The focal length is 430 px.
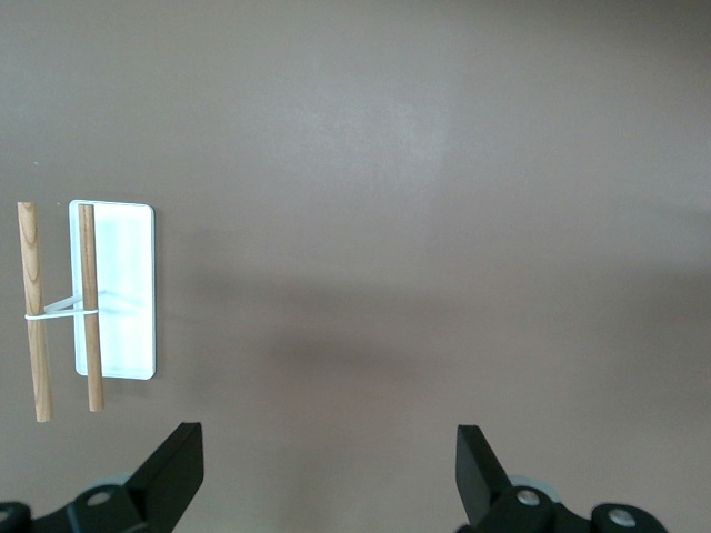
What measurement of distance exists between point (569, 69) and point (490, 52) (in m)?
0.101

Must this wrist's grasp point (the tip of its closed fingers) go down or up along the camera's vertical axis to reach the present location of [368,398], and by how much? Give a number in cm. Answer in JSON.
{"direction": "down", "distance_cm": 11.6}

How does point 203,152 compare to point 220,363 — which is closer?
point 203,152

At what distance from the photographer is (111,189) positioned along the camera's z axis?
552 mm

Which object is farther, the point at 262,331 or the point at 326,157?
the point at 262,331

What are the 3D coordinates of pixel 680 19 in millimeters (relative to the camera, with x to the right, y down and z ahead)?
(389, -305, 520)

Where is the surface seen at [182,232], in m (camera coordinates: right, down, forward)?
(-0.231, -0.051, 0.562)

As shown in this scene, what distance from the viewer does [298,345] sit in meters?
0.590

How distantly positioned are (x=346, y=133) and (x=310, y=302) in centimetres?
22.4

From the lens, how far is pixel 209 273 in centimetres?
57.2

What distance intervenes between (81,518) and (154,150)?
53.1cm

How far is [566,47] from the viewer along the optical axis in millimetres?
525

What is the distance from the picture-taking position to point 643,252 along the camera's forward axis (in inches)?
22.45

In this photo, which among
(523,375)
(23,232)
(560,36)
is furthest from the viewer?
(523,375)

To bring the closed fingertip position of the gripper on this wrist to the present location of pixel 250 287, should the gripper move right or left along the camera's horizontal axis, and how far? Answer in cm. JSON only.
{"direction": "left", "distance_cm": 13.5}

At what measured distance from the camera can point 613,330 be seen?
0.589 metres

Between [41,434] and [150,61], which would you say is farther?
[41,434]

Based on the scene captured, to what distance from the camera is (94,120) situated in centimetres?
53.7

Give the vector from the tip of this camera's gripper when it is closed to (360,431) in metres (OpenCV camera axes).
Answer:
(0.012, 0.166, 0.449)

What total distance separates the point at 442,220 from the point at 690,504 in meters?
0.568

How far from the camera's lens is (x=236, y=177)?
55.0 cm

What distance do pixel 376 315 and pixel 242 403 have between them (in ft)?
0.743

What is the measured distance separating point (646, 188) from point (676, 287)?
0.143m

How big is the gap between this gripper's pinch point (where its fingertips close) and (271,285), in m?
0.427

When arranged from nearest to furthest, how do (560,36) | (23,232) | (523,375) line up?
(23,232) → (560,36) → (523,375)

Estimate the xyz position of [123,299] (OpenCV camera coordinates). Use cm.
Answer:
(-31.3, 3.7, 57.0)

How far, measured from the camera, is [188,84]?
20.89 inches
